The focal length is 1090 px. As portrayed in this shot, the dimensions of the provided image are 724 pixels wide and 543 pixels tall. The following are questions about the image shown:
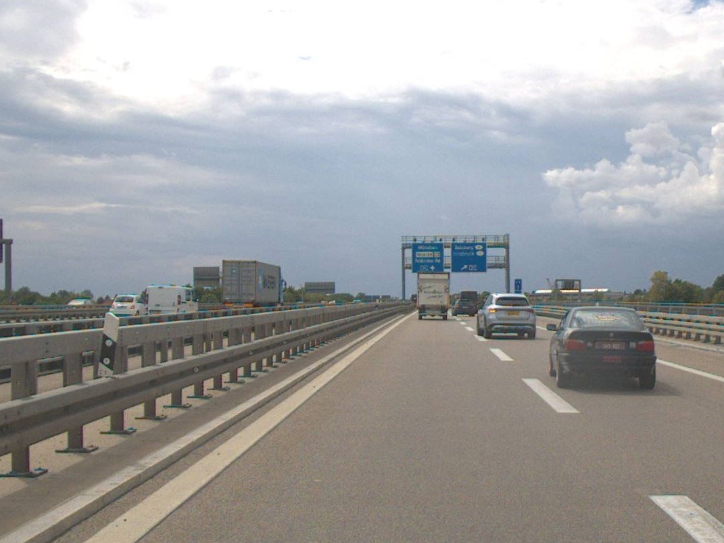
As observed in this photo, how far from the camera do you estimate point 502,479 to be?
29.4 ft

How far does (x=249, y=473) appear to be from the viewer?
371 inches

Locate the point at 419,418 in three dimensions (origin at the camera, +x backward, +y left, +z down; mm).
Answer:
(-13600, -718, 1750)

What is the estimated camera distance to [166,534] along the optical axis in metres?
7.00

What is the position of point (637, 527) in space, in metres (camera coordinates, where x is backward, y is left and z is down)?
(-7.13, -1.83, 1.62)

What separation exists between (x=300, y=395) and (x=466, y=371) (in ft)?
19.7

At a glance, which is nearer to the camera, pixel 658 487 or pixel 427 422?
pixel 658 487

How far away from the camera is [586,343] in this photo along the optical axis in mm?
16805

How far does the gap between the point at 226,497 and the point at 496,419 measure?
5.84 metres

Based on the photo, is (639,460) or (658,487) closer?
(658,487)

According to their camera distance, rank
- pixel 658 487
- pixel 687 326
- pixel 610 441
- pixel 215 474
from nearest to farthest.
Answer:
pixel 658 487
pixel 215 474
pixel 610 441
pixel 687 326

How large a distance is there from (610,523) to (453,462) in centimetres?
278

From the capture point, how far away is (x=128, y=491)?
8.47 m

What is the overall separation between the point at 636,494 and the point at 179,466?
4.05 meters

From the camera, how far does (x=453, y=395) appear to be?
16.7 m

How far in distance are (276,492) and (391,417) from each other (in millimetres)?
5237

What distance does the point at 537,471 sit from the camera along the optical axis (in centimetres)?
937

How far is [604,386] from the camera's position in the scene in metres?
18.2

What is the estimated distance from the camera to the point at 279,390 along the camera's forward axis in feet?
55.4

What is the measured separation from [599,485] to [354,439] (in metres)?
3.65

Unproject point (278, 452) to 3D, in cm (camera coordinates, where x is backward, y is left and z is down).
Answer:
(-1081, 81, 169)

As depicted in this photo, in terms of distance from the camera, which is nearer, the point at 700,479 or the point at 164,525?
the point at 164,525

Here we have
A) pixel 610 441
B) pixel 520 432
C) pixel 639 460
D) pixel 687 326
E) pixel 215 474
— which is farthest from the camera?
pixel 687 326
